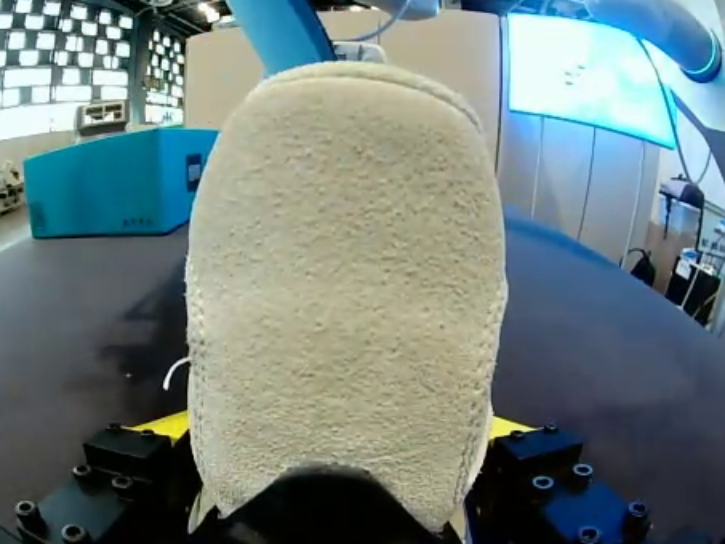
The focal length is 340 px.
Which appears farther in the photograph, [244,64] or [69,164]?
[244,64]

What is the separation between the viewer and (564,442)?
0.06 m

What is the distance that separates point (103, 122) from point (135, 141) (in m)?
3.54

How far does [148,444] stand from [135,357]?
5.13 inches

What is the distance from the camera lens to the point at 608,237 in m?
2.12

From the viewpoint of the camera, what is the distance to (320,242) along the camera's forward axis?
0.06 m

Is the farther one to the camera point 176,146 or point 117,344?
point 176,146

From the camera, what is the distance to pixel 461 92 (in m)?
1.93

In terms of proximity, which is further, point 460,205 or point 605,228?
point 605,228

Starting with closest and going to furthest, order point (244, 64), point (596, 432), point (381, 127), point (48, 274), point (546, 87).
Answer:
1. point (381, 127)
2. point (596, 432)
3. point (48, 274)
4. point (546, 87)
5. point (244, 64)

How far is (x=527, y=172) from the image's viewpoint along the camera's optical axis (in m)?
2.03

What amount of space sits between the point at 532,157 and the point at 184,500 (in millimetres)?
2410

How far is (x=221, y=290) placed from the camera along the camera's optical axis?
56 millimetres

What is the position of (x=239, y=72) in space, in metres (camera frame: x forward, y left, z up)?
(2.122, 0.898, 1.525)

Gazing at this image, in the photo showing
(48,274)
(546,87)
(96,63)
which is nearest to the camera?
(48,274)

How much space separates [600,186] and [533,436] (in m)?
2.68

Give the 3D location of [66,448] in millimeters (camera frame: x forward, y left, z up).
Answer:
(89, 128, -77)

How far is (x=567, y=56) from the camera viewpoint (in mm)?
1374

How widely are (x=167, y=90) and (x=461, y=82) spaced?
5.42 metres

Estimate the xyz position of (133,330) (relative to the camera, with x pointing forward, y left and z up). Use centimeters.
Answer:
(18.5, 15.1, -3.8)

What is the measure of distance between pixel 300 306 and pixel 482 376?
3.5cm

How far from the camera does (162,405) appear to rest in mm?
132

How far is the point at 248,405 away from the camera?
55mm
